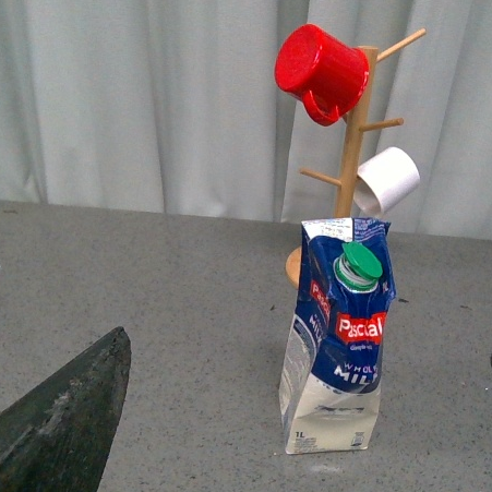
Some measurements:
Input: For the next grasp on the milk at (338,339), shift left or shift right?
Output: right
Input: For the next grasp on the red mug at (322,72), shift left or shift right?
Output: right
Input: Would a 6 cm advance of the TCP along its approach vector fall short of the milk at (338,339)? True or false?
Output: True
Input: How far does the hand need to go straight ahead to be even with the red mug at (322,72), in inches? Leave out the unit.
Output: 14.3
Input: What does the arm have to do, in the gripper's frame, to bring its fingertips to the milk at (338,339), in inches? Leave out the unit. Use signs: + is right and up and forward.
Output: [1.5, -4.8, 5.8]
